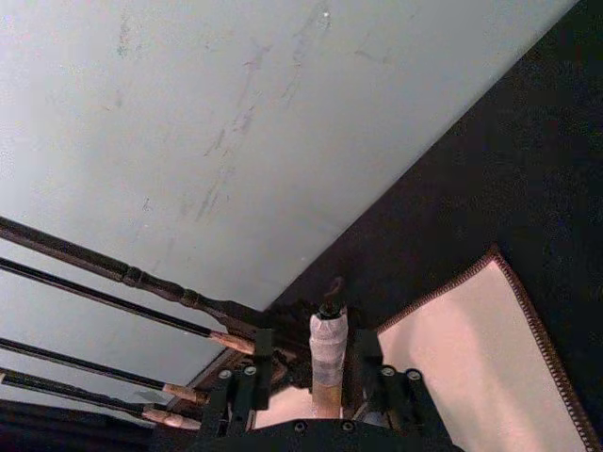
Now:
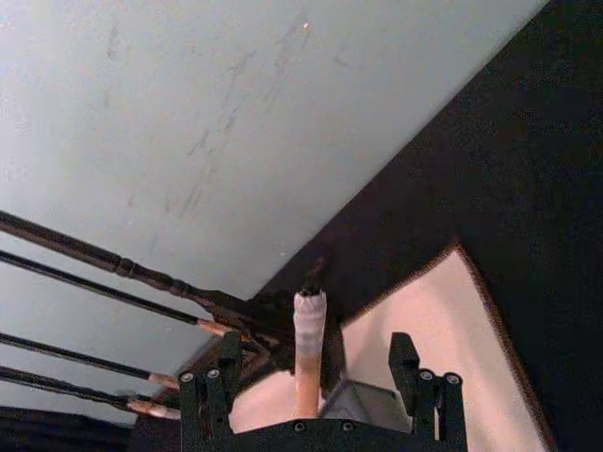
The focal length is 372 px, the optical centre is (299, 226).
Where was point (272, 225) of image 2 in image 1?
[291, 228]
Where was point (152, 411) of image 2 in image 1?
[167, 420]
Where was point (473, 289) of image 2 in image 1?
[515, 305]
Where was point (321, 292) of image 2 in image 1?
[341, 314]
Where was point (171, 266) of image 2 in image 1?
[188, 271]
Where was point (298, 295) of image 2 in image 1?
[314, 317]
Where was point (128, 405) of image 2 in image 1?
[143, 414]
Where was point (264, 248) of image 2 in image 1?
[282, 251]
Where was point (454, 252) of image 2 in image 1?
[492, 262]
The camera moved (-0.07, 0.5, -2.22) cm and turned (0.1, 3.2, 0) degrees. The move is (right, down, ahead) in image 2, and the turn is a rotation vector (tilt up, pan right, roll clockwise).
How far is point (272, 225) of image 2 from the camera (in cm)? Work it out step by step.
In image 1: (291, 228)
Lens distortion: small
Corrected for the turn = (291, 228) rotated by (-0.1, -3.2, 0) degrees = (270, 229)
Shift in y = 229 − 225 = 4 px, too small to triangulate
Estimated depth ≈ 48.5 cm
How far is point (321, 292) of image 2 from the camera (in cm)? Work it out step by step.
In image 1: (341, 314)
Lens distortion: small
Corrected for the turn = (341, 314) rotated by (-0.1, -3.2, 0) degrees = (320, 314)
Shift in y = 314 − 292 = 22 px
Pixels from centre = 314 − 226 = 88 px
Depth = (focal length × move down − pixels from centre × move ahead) ÷ shift = (372 × 0.5 − 88 × (-2.22)) ÷ 22 = (186 − (-195.36)) ÷ 22 = 381.36 ÷ 22 = 17.3 cm
